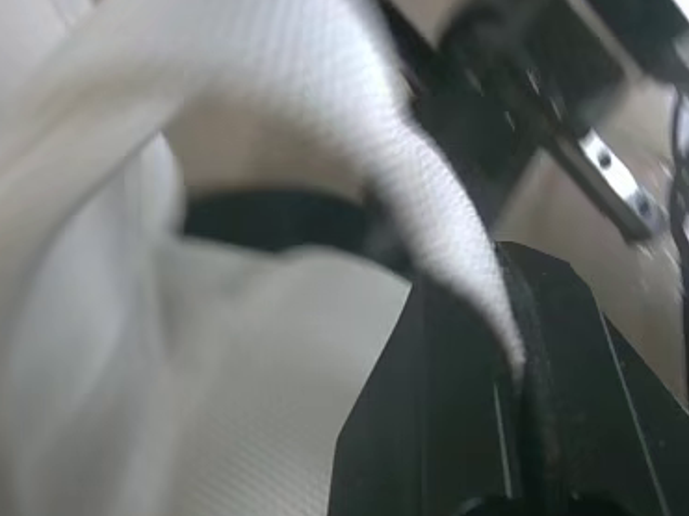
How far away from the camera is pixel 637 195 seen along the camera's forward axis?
219mm

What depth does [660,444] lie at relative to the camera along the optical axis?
5.9cm

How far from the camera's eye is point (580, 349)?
66mm

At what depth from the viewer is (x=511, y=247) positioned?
0.251 ft

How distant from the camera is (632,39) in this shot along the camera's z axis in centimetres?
18.1

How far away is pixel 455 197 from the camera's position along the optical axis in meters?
0.071

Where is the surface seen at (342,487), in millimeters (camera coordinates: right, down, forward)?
(0, 18, 60)

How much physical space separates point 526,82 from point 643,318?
0.175 m

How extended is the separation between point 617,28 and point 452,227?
138 mm

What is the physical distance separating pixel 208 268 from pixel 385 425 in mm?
90

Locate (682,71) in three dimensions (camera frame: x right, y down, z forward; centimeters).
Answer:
(8.5, -4.7, 17.6)

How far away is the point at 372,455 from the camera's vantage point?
0.061 m

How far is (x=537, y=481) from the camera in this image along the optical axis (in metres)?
0.060

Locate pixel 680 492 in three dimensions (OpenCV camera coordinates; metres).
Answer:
(0.027, 0.019, 0.056)

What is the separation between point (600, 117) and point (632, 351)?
15.7cm

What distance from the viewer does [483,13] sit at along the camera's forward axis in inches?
8.10
